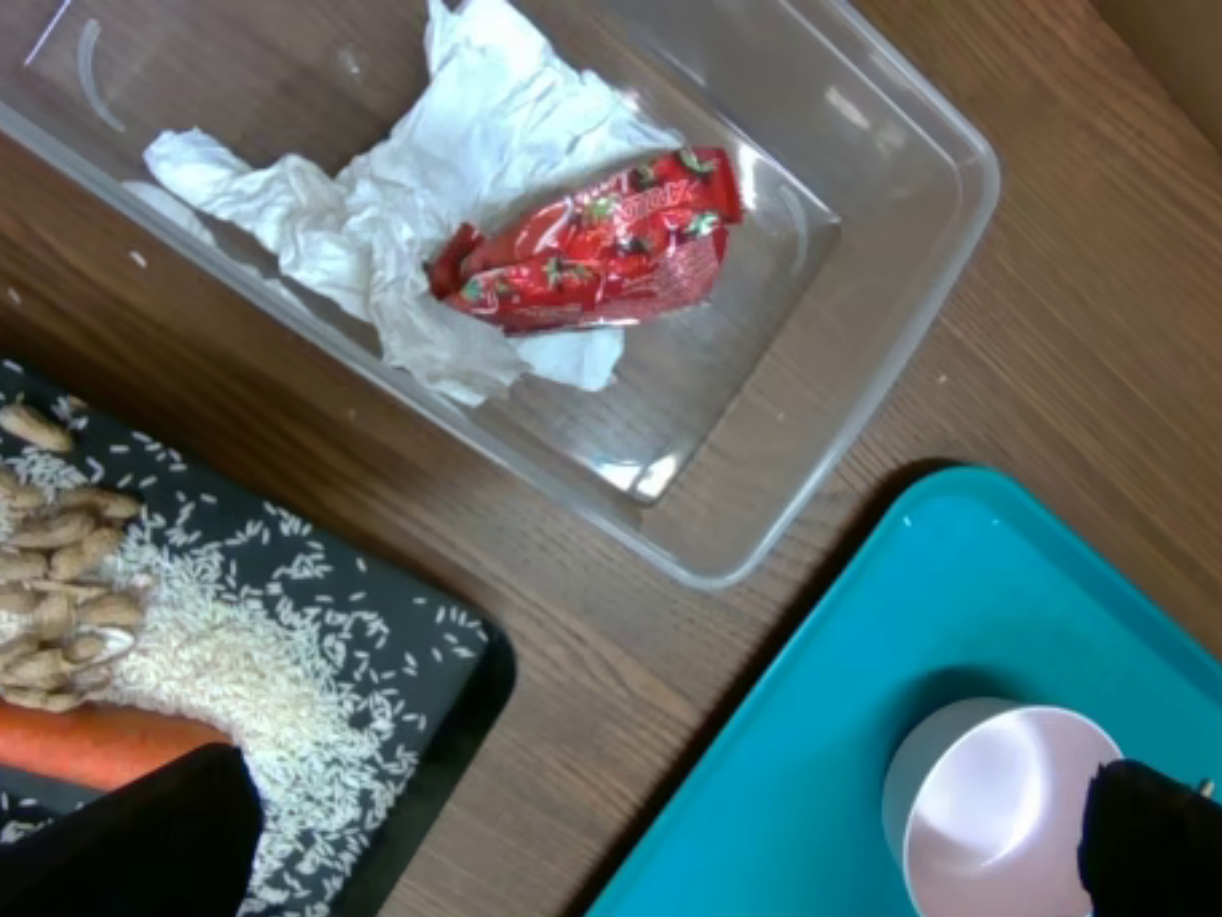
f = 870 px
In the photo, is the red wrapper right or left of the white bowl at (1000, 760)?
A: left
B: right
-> A
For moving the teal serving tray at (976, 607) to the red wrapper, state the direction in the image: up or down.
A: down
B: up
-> B
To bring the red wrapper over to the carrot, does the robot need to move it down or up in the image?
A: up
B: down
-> B
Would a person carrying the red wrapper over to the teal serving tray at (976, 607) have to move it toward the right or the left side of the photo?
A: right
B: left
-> A
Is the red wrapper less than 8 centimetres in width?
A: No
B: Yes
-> B
